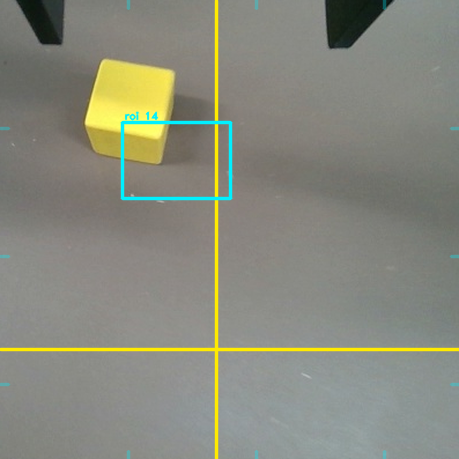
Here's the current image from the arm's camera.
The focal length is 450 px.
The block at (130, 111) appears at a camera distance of 28.3 cm.
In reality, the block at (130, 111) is 5.3 cm wide.
